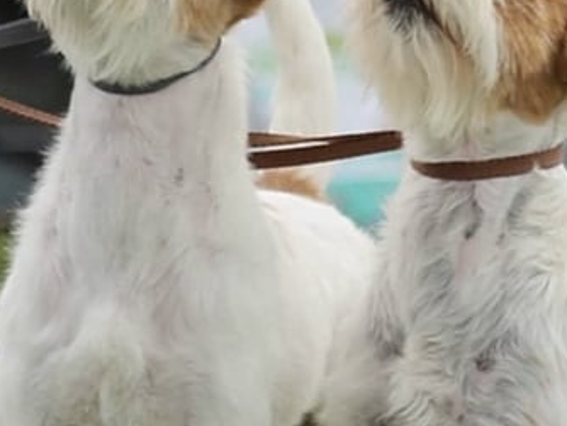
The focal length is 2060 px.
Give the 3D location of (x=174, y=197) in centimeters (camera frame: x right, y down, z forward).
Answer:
(-26, -4, 499)

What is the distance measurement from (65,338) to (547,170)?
126cm

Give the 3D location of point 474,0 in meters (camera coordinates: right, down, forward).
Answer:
(0.45, -0.50, 4.89)

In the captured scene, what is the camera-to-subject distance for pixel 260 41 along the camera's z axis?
42.7ft

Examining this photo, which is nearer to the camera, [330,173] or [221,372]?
[221,372]

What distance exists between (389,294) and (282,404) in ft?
1.32

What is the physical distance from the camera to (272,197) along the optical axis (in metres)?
5.82

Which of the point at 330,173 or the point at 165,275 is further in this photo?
the point at 330,173

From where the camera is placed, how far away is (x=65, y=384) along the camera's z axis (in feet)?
16.1

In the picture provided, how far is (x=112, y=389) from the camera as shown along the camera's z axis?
489 cm

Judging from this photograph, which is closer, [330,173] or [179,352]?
[179,352]

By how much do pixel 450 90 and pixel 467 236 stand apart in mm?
375

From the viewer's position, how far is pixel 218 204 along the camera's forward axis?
5.02m

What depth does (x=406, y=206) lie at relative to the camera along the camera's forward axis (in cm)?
518

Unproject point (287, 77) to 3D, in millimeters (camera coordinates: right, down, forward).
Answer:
(13, -408, 6228)

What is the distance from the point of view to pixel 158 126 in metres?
5.00

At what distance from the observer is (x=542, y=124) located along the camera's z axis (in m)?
5.12

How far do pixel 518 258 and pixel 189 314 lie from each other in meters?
0.81

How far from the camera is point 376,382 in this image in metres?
5.09

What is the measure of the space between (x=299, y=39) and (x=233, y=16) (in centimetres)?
99

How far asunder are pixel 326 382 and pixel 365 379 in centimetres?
16
